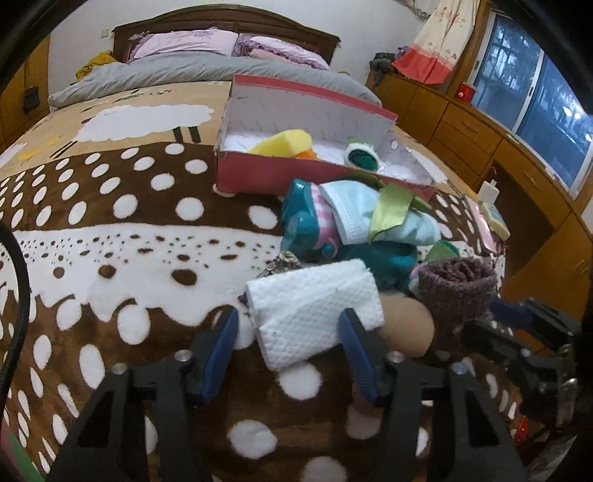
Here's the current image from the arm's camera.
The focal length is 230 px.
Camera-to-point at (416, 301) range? 13.3 cm.
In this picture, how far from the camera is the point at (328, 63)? 162.4 cm.
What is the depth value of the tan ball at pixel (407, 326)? 12.4 cm.
